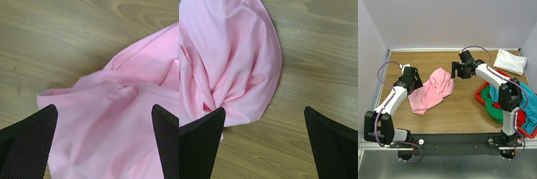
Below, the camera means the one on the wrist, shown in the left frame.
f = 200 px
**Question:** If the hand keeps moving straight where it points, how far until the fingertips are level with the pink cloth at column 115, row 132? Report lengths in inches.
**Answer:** 0.6 in

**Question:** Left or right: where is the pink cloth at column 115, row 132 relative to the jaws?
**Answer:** right

